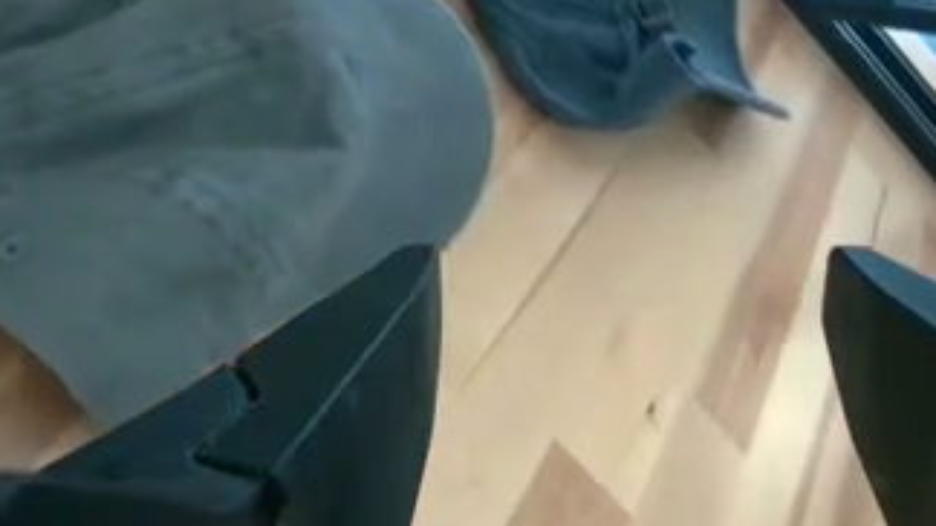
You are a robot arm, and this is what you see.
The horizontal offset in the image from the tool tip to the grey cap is 13.2 centimeters left.
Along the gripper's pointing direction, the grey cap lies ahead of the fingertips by 16.0 centimeters.
